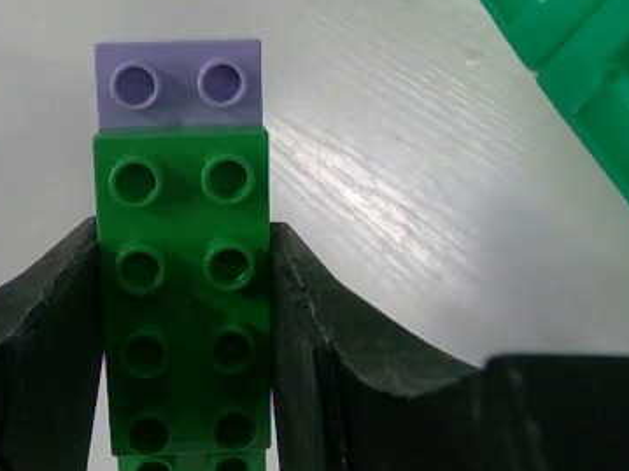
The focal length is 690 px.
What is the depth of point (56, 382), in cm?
9.7
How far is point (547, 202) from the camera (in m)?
0.229
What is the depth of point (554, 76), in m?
0.193
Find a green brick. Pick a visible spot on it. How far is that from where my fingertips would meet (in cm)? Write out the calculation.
Where the fingertips would meet: at (188, 236), depth: about 14.9 cm
Green brick: at (183, 193), depth: about 12.2 cm
Ahead = object depth - fingertip depth = 12.2 - 14.9 = -2.7 cm
Right of the fingertips: about 0.0 cm
Down from the fingertips: about -1.1 cm
Straight-line distance = sqrt(ahead^2 + right^2 + down^2) = sqrt((-2.7)^2 + 0.0^2 + (-1.1)^2) = 2.9 cm
